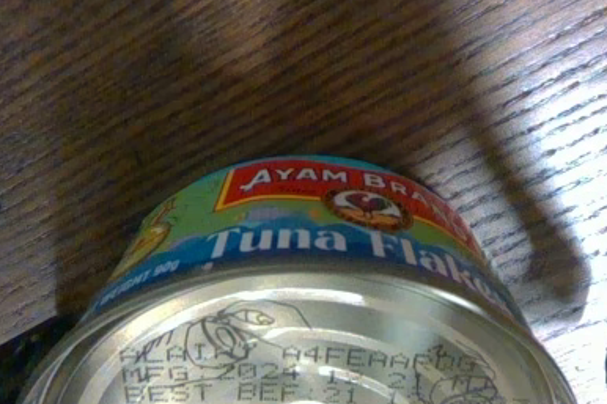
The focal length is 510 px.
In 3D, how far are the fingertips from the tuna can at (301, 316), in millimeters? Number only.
39
